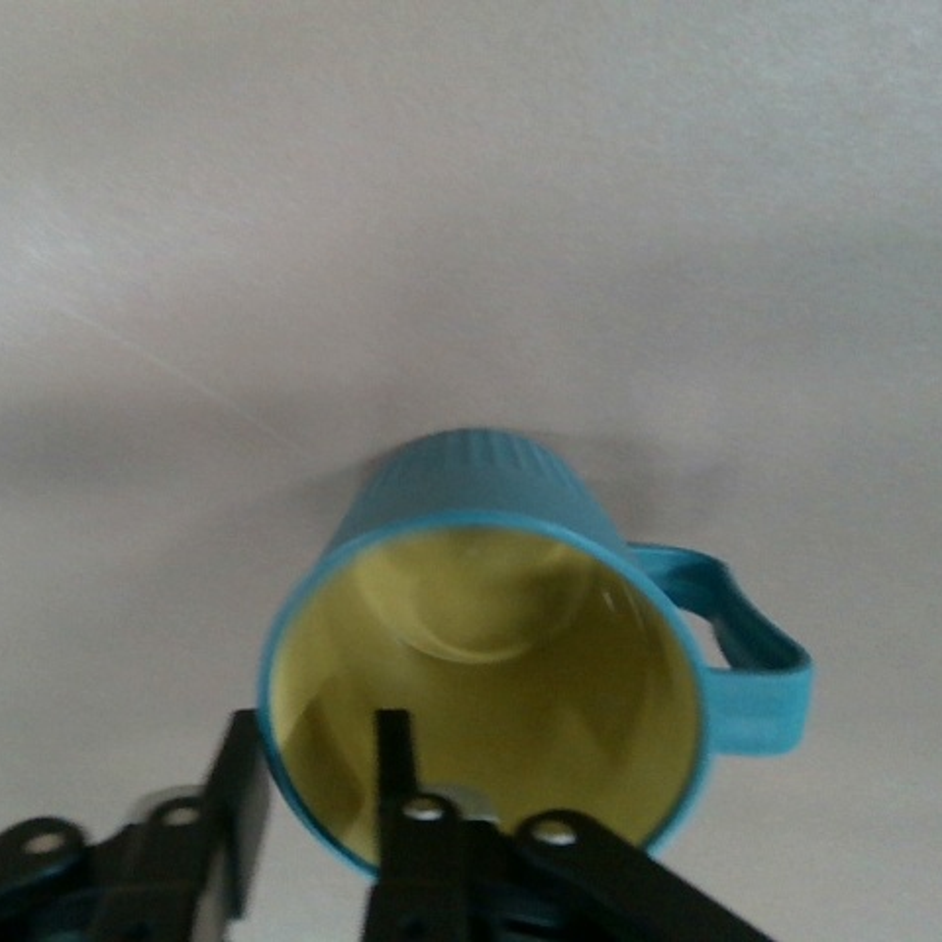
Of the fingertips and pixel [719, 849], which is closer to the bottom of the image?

Pixel [719, 849].

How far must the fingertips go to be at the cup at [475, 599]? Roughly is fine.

Approximately 3 inches.

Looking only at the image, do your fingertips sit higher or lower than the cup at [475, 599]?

Lower.

